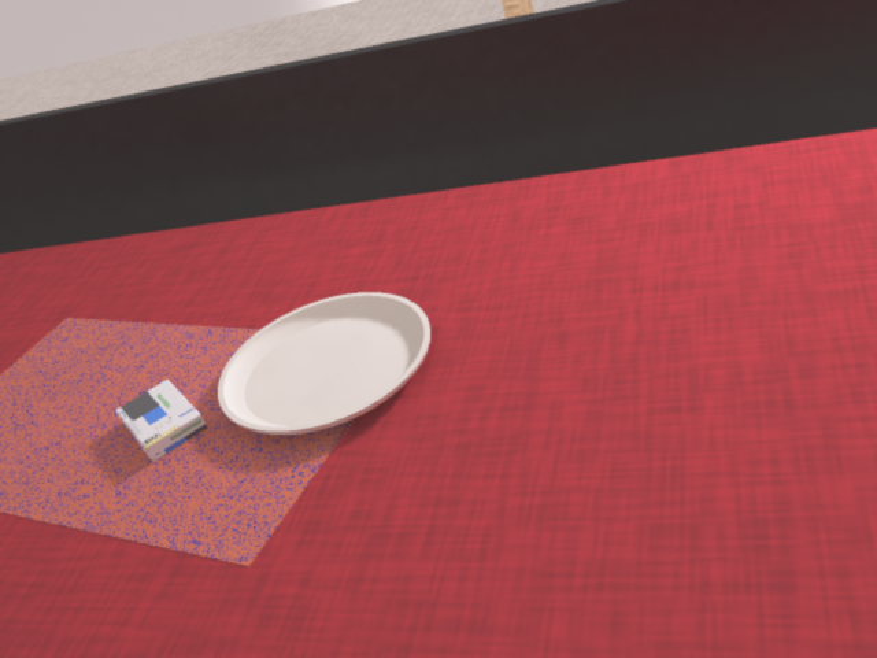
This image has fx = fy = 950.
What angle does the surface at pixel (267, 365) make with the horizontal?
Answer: 0 deg
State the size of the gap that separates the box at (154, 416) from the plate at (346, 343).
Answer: 1.7 centimeters
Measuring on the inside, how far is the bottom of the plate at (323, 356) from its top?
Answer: 1.2 centimeters
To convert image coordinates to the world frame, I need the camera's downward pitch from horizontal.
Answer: 33 deg
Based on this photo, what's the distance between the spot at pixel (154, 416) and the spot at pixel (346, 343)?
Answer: 16.9 centimeters
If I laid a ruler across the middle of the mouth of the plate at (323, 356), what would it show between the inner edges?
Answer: 17.4 centimeters
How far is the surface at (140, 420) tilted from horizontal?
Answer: 0 deg
